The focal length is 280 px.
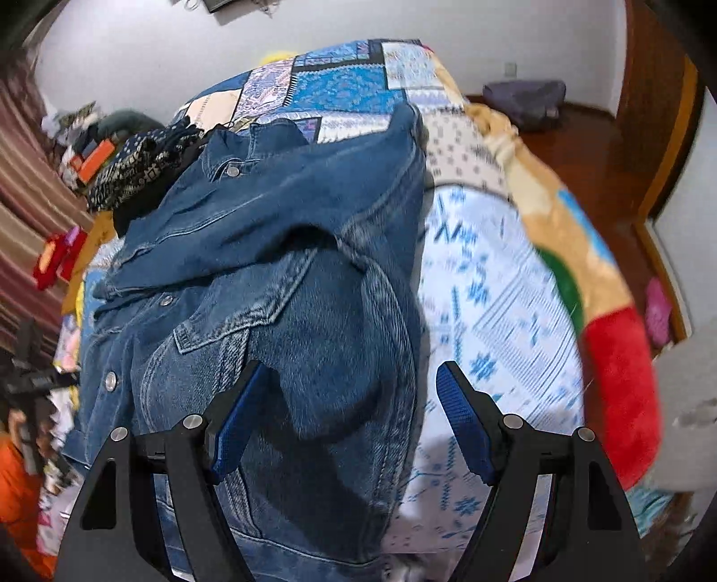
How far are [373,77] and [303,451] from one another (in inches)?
26.28

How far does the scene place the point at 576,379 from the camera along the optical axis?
0.101 m

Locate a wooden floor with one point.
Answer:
[583, 148]

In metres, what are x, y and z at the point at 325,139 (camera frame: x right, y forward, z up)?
(-0.037, 0.354, 0.227)

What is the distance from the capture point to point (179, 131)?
1.344 feet

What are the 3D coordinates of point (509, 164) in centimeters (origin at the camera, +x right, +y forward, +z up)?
(16.0, 22.3, 13.3)

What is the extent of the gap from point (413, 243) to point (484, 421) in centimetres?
10.0

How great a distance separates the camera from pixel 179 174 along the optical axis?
1.217ft

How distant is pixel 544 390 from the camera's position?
0.104 metres

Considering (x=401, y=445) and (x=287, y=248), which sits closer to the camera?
(x=401, y=445)

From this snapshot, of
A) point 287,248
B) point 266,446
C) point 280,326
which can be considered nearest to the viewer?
point 266,446

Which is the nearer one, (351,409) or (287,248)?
(351,409)

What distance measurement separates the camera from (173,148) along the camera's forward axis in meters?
0.366

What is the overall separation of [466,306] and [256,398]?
10.2 cm

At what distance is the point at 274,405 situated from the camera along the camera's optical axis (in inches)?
4.04

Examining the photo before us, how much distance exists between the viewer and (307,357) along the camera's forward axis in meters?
0.111

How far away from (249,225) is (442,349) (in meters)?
0.119

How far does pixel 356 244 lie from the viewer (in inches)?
5.02

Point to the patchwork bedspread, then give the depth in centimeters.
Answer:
[484, 287], 13.1 centimeters
